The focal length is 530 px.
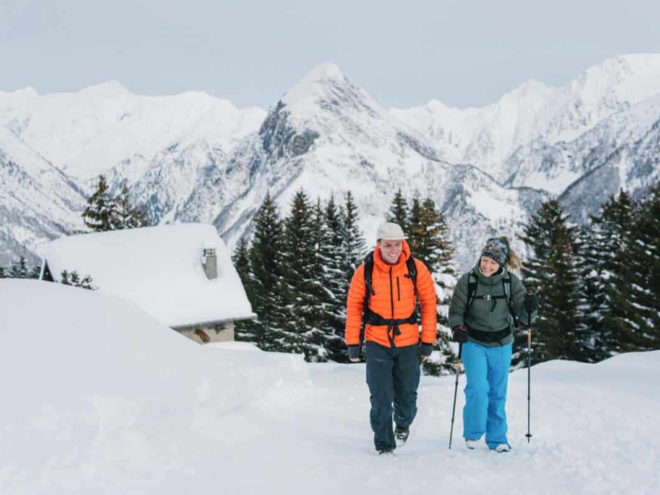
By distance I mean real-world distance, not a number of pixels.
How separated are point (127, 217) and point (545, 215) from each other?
30384 mm

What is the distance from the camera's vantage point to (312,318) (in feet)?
97.2

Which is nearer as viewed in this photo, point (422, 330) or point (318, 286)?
point (422, 330)

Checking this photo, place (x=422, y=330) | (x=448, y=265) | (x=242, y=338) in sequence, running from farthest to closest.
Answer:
1. (x=242, y=338)
2. (x=448, y=265)
3. (x=422, y=330)

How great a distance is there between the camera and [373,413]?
558 cm

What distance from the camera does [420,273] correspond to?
5.43 m

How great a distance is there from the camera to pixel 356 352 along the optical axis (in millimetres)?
5327

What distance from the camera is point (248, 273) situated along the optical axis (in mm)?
41541

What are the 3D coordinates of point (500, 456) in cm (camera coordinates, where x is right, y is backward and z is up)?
(171, -535, -209)

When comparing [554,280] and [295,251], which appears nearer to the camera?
[554,280]

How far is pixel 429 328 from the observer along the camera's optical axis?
5462mm

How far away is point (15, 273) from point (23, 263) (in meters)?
2.75

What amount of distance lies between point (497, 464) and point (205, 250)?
22186 mm

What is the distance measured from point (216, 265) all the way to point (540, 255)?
22585 millimetres

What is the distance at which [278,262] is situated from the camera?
38.0m

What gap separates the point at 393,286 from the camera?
5.34 meters

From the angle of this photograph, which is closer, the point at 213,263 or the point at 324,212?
the point at 213,263

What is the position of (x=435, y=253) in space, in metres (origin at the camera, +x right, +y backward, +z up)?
(4.98, -25.28, -0.28)

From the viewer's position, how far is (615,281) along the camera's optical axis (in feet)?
90.8

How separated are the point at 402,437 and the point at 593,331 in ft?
86.3

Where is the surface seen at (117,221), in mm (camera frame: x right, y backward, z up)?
(-15254, -38536, 1890)

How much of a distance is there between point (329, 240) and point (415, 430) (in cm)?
2410

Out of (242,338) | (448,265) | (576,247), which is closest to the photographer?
(448,265)
